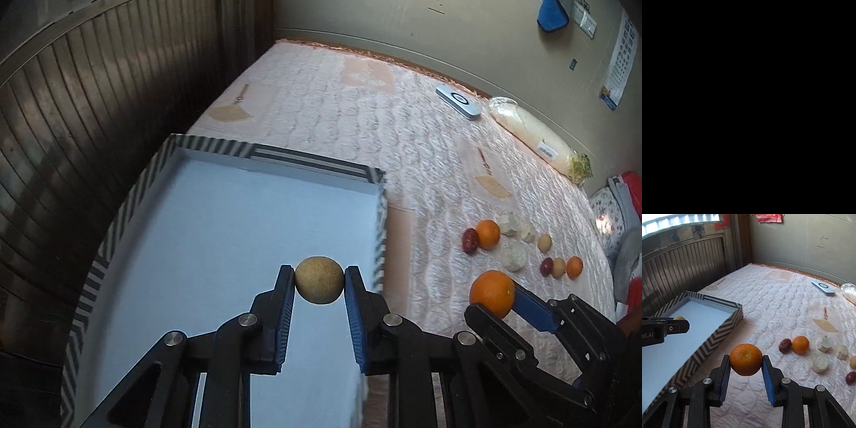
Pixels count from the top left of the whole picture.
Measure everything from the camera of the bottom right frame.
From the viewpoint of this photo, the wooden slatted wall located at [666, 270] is 350 mm away.
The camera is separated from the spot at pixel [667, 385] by 121 mm.
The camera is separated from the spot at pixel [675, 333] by 131 mm.
